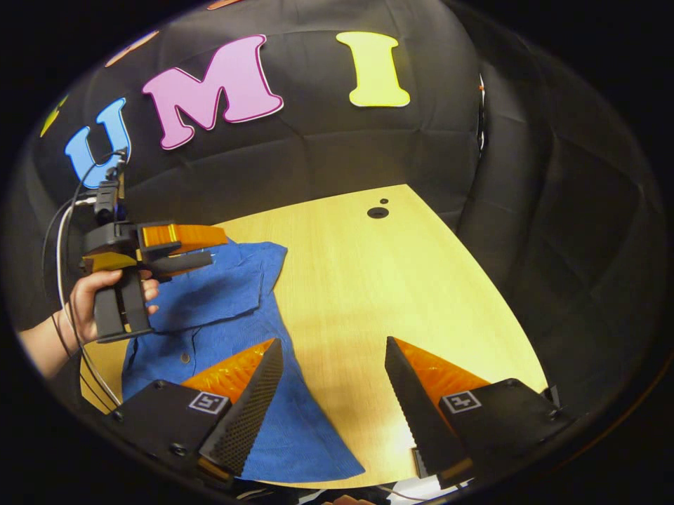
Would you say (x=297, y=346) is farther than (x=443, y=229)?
No

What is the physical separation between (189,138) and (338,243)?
1.685ft

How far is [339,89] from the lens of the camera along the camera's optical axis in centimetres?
40.8

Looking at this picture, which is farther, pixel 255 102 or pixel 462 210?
pixel 462 210

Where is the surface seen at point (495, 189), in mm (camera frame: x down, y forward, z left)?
(-244, 587, -531)

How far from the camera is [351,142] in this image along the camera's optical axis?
1.746 ft

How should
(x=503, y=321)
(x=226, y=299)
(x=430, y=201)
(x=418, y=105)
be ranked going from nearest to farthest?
(x=503, y=321) < (x=226, y=299) < (x=418, y=105) < (x=430, y=201)

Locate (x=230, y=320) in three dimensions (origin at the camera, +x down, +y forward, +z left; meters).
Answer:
(0.139, 0.357, 0.192)

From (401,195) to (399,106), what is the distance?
0.973 ft

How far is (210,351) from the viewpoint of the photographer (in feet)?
0.983

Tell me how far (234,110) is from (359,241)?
48.4cm

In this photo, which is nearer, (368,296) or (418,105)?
(368,296)

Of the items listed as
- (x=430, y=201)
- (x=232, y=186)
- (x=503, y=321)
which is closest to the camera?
(x=503, y=321)

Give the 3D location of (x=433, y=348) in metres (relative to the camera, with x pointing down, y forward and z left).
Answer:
(0.152, 0.267, -0.137)

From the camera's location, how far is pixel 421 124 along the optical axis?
0.502 m

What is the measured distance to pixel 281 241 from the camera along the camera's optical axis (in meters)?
0.537

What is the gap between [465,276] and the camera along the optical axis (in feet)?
1.174

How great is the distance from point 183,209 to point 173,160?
199 millimetres

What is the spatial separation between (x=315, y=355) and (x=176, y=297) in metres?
0.366

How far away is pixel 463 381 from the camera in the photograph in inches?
3.10

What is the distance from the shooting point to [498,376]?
0.201 meters

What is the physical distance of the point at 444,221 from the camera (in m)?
0.813

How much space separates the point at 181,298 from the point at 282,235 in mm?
308
